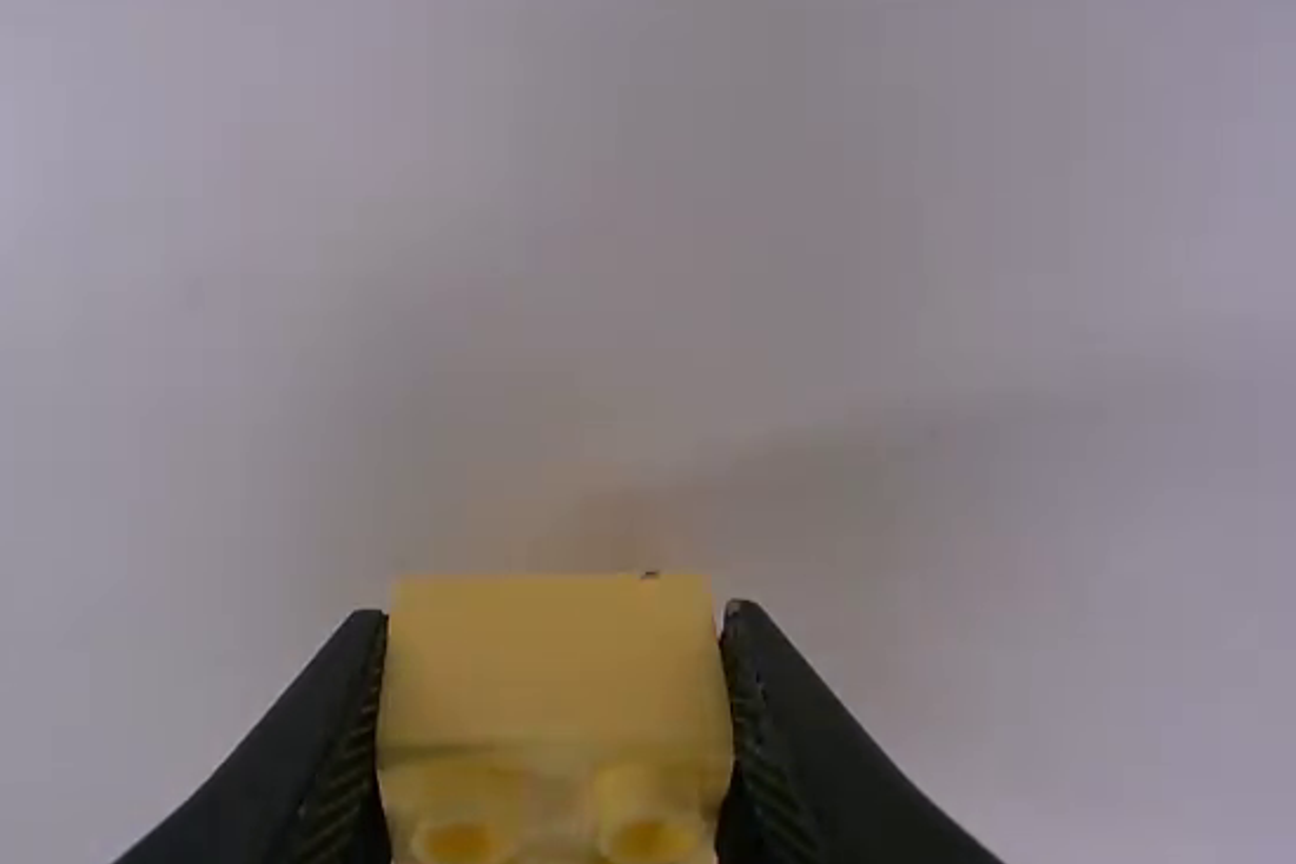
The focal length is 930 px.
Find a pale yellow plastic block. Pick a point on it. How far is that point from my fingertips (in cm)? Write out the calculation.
Where the fingertips would meet: pixel (551, 660), depth ≈ 9.5 cm
Pale yellow plastic block: pixel (554, 709), depth ≈ 8.0 cm
Ahead = object depth − fingertip depth = 8.0 − 9.5 = -1.5 cm
Right of the fingertips ≈ 0.0 cm
Down from the fingertips ≈ -0.1 cm
Straight-line distance = √(ahead² + right² + down²) = √((-1.5)² + 0.0² + (-0.1)²) = 1.5 cm
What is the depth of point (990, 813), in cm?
12.0
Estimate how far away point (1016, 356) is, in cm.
10.2
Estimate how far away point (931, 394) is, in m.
0.104
